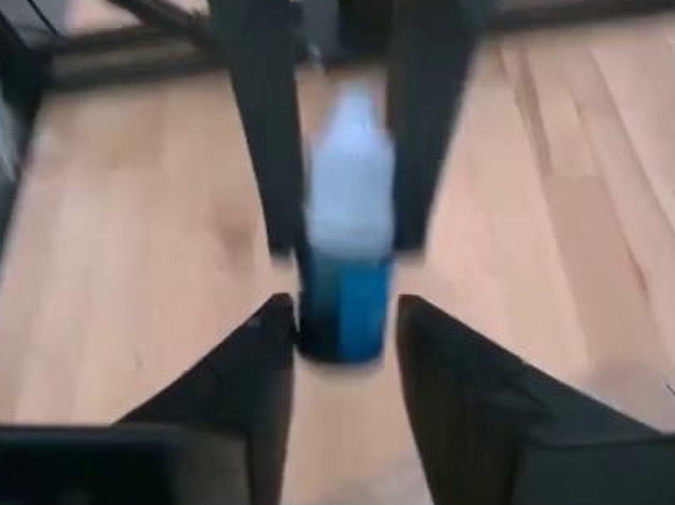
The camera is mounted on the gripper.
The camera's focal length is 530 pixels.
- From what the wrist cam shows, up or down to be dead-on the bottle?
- Up.
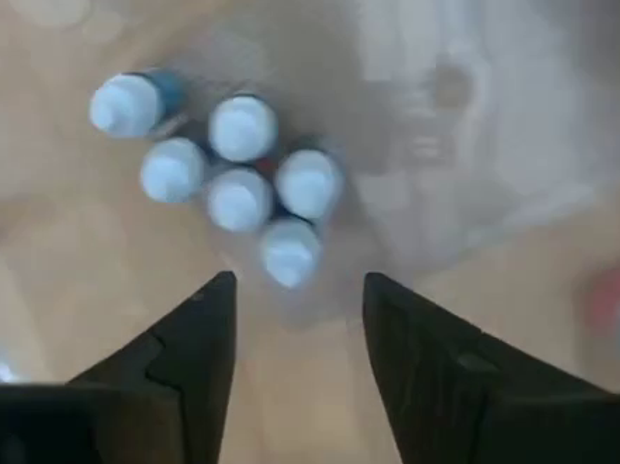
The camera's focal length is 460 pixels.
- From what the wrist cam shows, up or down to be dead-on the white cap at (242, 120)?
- Up.
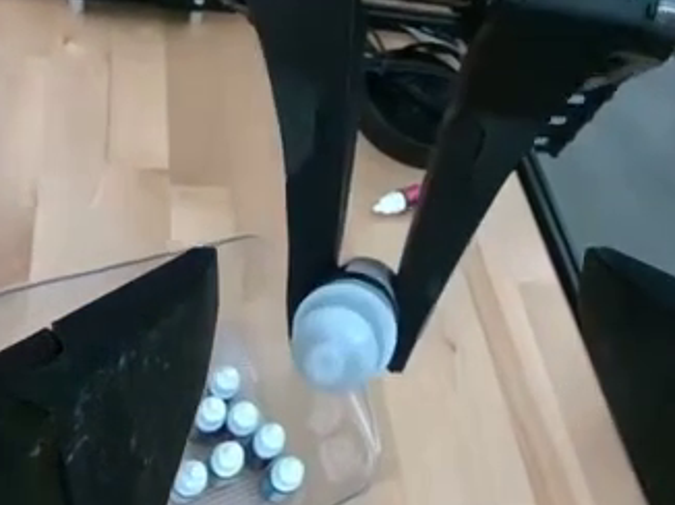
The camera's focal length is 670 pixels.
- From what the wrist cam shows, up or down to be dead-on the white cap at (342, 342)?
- Down.
